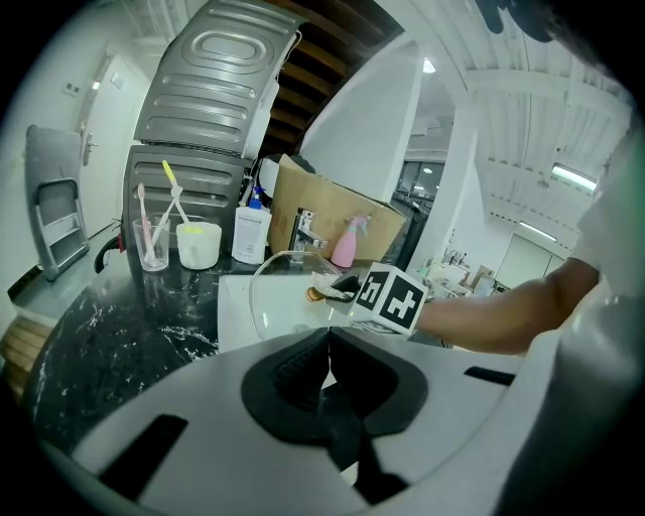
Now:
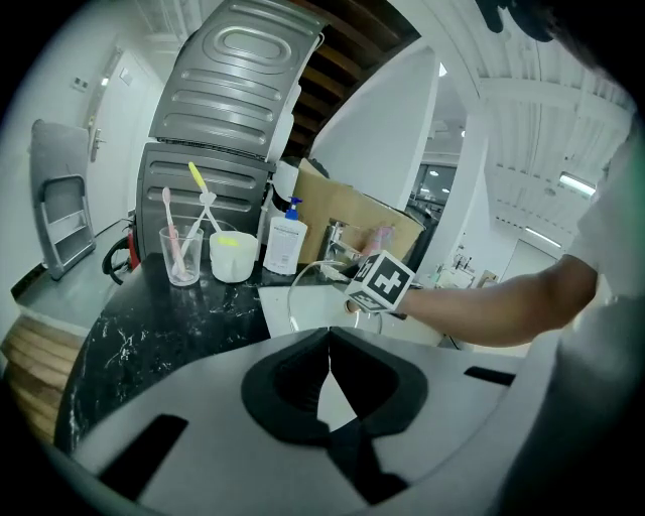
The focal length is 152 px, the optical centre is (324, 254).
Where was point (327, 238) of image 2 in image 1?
[295, 228]
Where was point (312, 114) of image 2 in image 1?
[299, 112]
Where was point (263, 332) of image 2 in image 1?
[213, 312]
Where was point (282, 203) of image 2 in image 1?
[268, 199]
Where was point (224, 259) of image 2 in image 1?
[185, 245]
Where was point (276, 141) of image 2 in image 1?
[252, 138]
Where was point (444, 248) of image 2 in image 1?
[434, 242]
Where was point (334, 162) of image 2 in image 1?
[321, 159]
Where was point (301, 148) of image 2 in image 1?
[291, 146]
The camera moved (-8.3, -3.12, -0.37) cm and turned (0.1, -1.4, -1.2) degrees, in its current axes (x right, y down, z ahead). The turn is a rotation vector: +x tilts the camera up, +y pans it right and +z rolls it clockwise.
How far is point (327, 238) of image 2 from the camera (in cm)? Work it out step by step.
Match in image 1: (295, 228)
Lens distortion: small
With the camera's turn undone = (295, 228) rotated by (-0.1, 1.4, 1.2) degrees = (299, 228)
Disparity in x = 299 - 327 = -28 px
Pixels from centre = 299 - 324 = -25 px
Depth = (focal length * move right - pixels from centre * move ahead) / disparity = (152 * (-8.3) - (-25) * (-0.37)) / (-28) = (-1261.6 - 9.25) / (-28) = -1270.85 / (-28) = 45.4 cm
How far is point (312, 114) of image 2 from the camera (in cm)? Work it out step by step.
Match in image 1: (299, 112)
Lens distortion: too large to triangulate
Estimated depth ~ 148.3 cm
